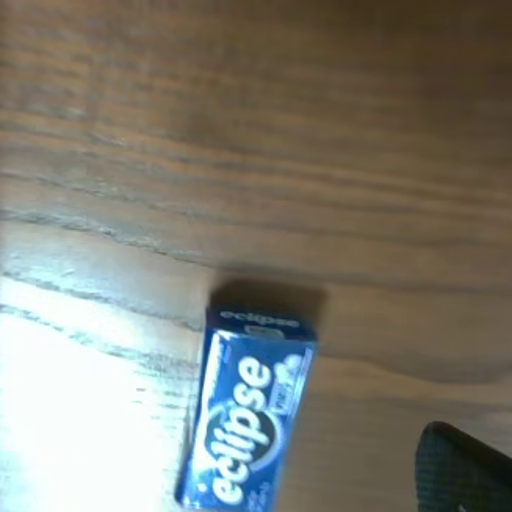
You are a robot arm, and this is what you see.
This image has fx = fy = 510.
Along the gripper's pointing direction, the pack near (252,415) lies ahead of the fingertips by 2.8 inches.
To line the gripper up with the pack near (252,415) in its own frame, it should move 1.0 inches right and 1.8 inches down.
